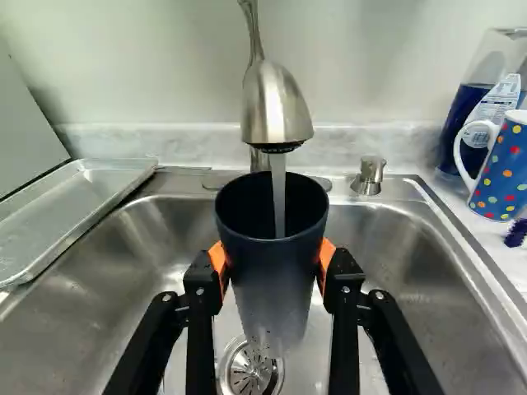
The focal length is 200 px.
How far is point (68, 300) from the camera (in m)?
0.278
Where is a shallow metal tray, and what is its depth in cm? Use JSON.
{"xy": [75, 210], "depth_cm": 36.7}
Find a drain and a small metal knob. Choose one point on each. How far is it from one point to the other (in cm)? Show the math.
Drain: at (249, 371), depth ≈ 34.7 cm
Small metal knob: at (370, 174), depth ≈ 35.3 cm
Gap across the image ≈ 41.0 cm
Depth gap = 35.3 − 34.7 = 0.6 cm
Straight-line distance = √(gap across the image² + depth gap²) = √(41.0² + 0.6²) = 41.0 cm
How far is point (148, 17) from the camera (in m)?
0.340
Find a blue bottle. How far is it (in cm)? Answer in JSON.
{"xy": [463, 105], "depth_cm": 30.9}
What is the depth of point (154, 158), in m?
0.485
